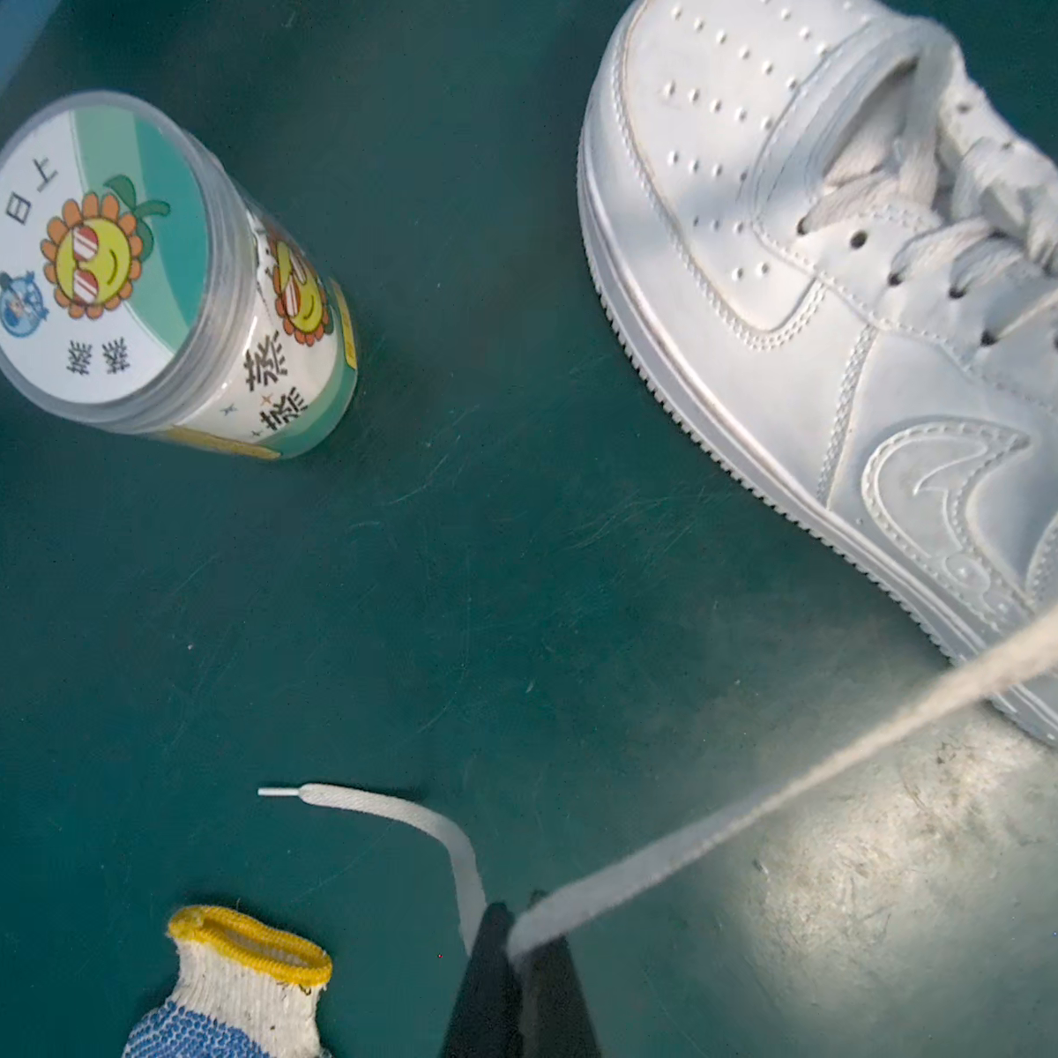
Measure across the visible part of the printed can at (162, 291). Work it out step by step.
Real size ≈ 8.4 cm
Endpoints: (42, 407), (255, 203)
Size in the image = √((255 − 42)² + (407 − 203)²) = 295 px
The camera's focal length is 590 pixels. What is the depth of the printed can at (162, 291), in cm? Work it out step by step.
Distance = focal length × real size / size in the image = 590 × 8.4 / 295 = 16.8 cm
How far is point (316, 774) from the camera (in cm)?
26.3
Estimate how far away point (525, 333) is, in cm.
23.2
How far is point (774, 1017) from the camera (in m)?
0.230
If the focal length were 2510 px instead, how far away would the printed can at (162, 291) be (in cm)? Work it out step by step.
Distance = focal length × real size / size in the image = 2510 × 8.4 / 295 = 71.5 cm
